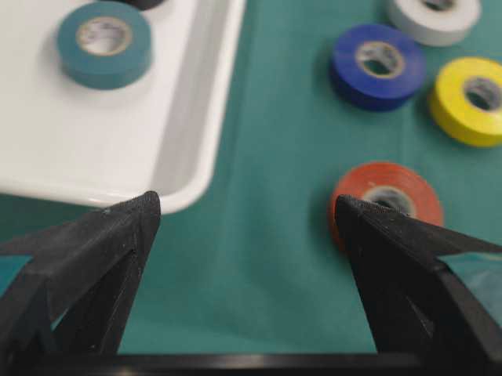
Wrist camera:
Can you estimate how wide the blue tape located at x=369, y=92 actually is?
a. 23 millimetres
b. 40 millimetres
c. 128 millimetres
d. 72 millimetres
d
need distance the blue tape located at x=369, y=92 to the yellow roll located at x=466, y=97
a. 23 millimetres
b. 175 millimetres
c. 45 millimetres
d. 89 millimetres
d
